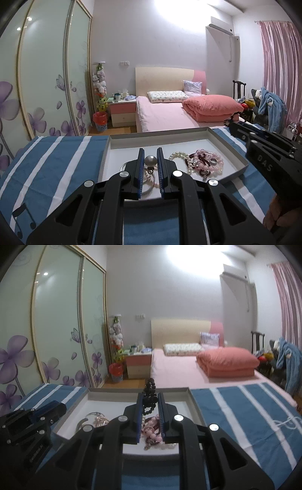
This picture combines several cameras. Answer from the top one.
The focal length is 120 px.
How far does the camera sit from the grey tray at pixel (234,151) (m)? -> about 0.243 metres
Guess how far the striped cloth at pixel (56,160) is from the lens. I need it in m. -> about 0.238 metres
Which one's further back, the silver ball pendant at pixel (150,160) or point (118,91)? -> point (118,91)
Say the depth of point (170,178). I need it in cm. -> about 7.6 centimetres
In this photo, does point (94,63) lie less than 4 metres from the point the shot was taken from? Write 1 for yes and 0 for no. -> 1
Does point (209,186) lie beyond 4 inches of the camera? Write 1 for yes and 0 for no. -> 0
